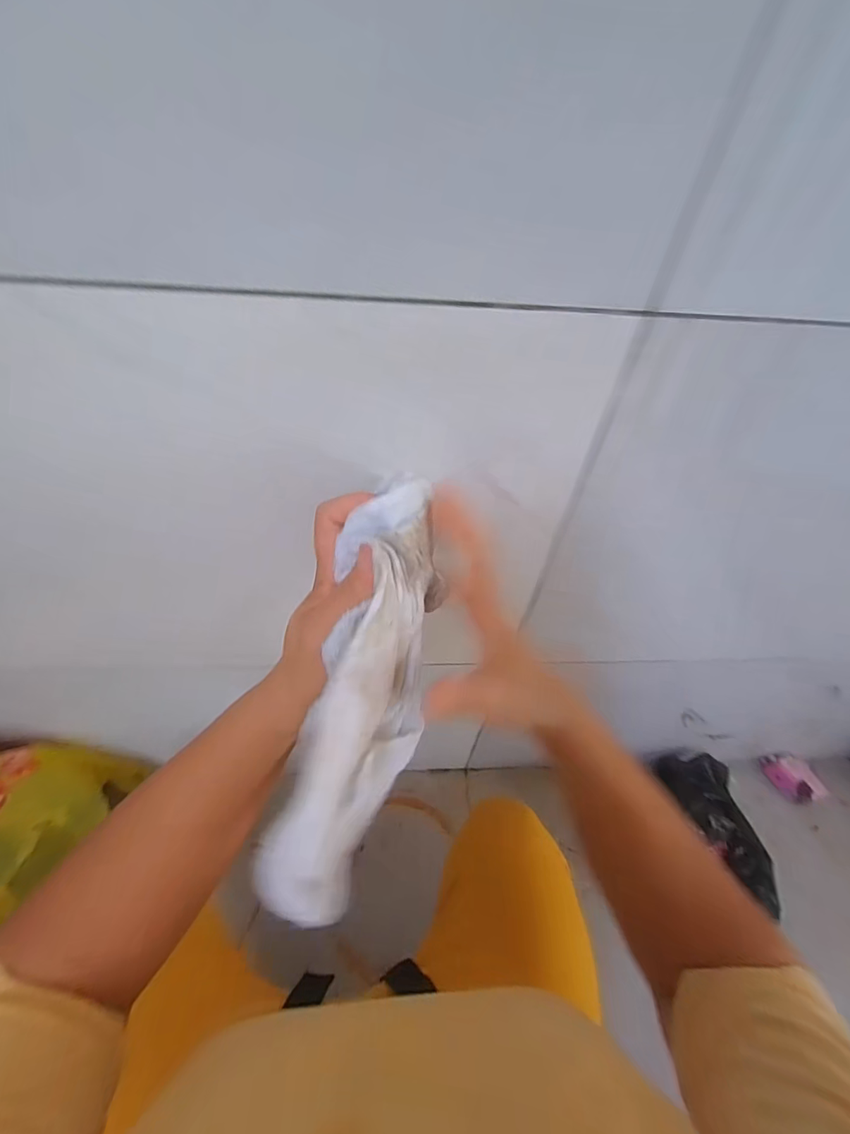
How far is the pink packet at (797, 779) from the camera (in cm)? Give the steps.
Opposite edges: (774, 754), (811, 802)
Real size: about 11.5 cm
Size in pixels = sqrt((811 - 774)^2 + (802 - 754)^2) = 61 px
Focal length: about 450 px
Depth = focal length * real size / size in pixels = 450 * 11.5 / 61 = 84.8 cm
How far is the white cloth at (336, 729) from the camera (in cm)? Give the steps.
Opposite edges: (419, 481), (305, 927)
Real size: about 24.5 cm
Size in pixels = sqrt((419 - 305)^2 + (927 - 481)^2) = 460 px
Depth = focal length * real size / size in pixels = 450 * 24.5 / 460 = 24.0 cm
